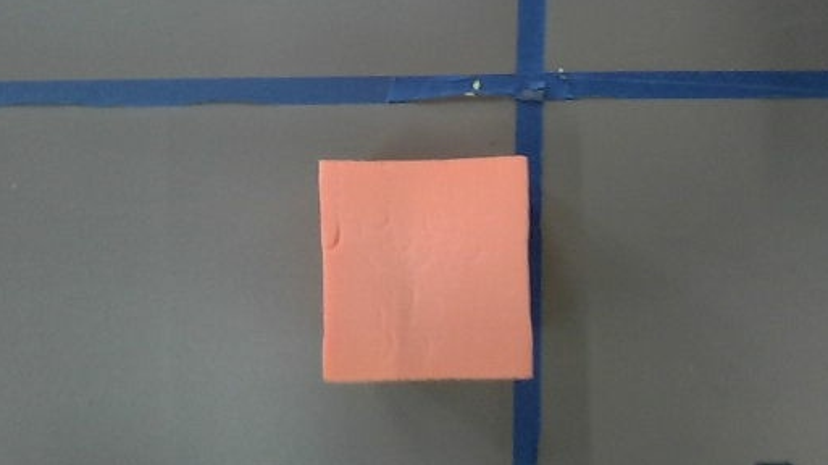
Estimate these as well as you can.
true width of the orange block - 59 mm
